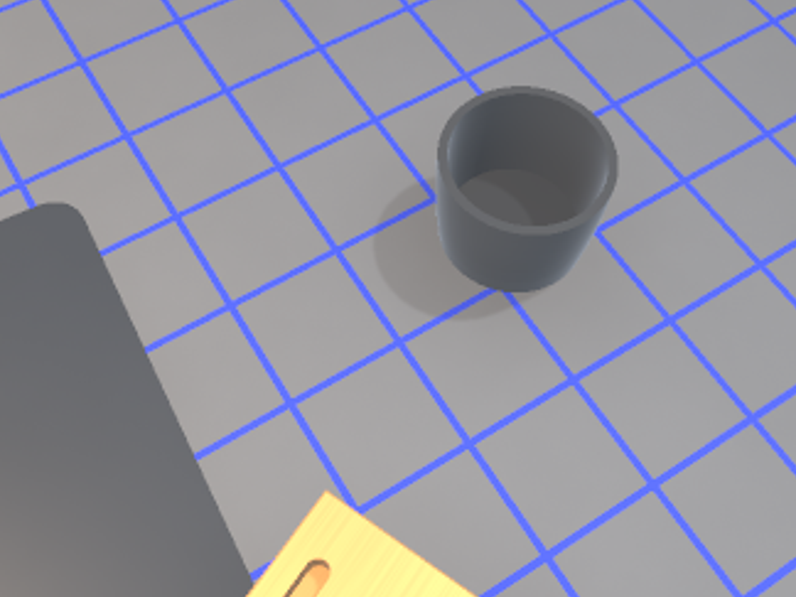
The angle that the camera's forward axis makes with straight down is 27 degrees.
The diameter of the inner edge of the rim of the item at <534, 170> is 2 inches.
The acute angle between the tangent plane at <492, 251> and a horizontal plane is 88 degrees.
